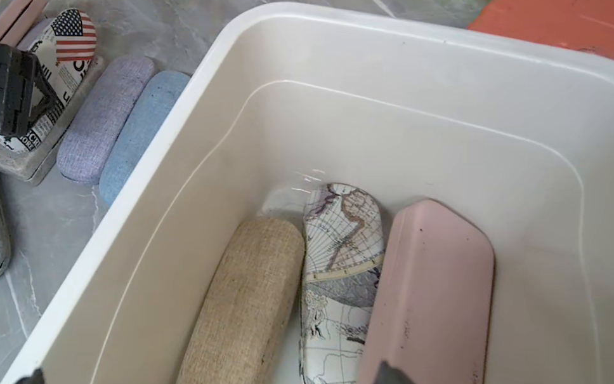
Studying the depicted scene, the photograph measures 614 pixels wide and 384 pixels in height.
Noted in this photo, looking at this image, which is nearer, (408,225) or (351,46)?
(351,46)

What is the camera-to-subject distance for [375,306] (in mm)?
322

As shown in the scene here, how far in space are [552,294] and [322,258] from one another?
132 millimetres

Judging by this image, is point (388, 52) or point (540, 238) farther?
point (540, 238)

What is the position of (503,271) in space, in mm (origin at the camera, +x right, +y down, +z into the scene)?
(129, 49, 348)

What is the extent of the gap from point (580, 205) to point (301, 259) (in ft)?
0.531

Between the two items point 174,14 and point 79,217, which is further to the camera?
point 174,14

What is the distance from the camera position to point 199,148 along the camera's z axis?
25.0cm

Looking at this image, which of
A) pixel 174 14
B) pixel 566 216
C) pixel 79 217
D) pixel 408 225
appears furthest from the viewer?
pixel 174 14

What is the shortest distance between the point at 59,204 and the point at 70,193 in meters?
0.015

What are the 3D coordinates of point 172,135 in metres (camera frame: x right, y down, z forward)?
(-0.074, -0.029, 0.223)

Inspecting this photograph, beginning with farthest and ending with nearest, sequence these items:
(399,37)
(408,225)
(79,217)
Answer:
(79,217)
(408,225)
(399,37)

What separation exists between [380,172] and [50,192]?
12.74 inches

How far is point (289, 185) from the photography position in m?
0.403

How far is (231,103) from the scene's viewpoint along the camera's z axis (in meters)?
0.275

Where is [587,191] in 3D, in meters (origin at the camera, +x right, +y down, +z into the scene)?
(0.141, -0.002, 0.272)

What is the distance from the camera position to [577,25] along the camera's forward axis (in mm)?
433

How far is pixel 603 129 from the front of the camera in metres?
0.259

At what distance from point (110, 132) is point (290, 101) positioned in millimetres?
199

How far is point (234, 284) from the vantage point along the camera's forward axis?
0.316m

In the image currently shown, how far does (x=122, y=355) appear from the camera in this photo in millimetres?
225

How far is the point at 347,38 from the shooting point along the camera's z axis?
272 mm

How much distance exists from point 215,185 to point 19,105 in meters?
0.178
